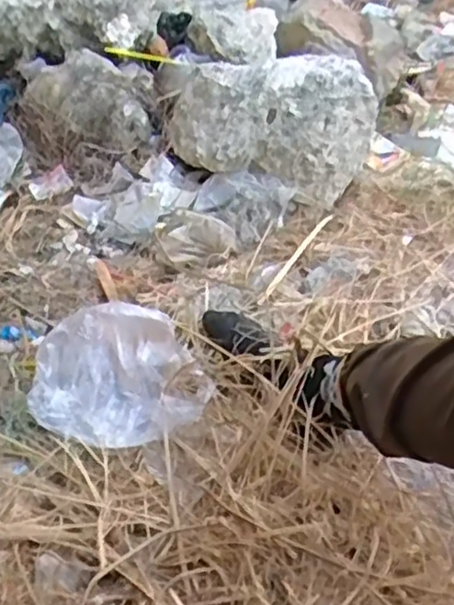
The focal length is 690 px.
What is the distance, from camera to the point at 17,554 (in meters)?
0.716

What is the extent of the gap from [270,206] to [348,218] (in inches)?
5.52

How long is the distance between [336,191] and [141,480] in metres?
0.658

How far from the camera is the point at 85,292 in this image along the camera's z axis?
1.035m

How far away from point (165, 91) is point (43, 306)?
55.4 centimetres

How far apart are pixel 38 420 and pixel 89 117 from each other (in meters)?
0.623

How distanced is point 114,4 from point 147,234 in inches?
18.94

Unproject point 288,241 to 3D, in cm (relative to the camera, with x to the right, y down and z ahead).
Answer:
(10.0, -9.9, 112.6)

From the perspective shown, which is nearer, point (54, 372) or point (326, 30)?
point (54, 372)

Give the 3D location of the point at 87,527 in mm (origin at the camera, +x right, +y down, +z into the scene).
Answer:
(-150, 243, 734)

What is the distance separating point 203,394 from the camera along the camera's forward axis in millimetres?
823

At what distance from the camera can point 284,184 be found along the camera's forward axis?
46.51 inches

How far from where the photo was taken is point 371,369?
71.6 cm

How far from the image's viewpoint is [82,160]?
48.46 inches

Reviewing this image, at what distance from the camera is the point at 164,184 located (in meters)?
1.203

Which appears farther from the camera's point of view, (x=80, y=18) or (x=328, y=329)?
(x=80, y=18)

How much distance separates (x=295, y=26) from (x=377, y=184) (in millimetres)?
383

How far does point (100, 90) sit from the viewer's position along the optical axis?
4.054ft

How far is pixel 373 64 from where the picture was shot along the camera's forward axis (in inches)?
53.19

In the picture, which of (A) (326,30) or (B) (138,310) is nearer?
(B) (138,310)

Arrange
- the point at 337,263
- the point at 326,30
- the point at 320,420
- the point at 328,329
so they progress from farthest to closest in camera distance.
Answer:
1. the point at 326,30
2. the point at 337,263
3. the point at 328,329
4. the point at 320,420

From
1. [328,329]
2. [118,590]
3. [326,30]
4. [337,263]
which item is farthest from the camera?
[326,30]

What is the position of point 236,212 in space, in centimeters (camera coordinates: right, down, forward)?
(1.6, -14.8, 113.5)
